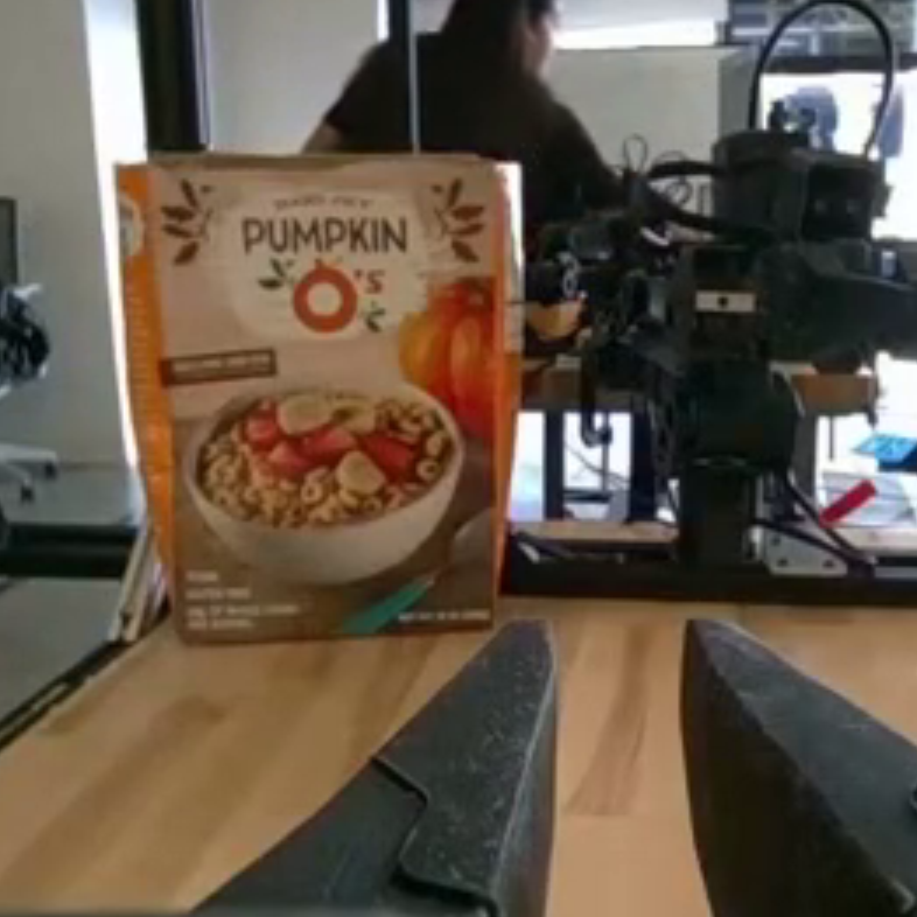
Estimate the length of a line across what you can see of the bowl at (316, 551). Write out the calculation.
Real size ~ 16.0 cm
Edges: (187, 484), (456, 484)
Size in the image = 456 - 187 = 269 px
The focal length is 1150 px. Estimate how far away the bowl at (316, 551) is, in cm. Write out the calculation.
Distance = focal length * real size / size in the image = 1150 * 16.0 / 269 = 68.4 cm
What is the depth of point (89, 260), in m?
3.849
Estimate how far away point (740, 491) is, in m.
0.769
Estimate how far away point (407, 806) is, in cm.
6.9
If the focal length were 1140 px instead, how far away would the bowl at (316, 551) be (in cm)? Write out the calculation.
Distance = focal length * real size / size in the image = 1140 * 16.0 / 269 = 67.8 cm
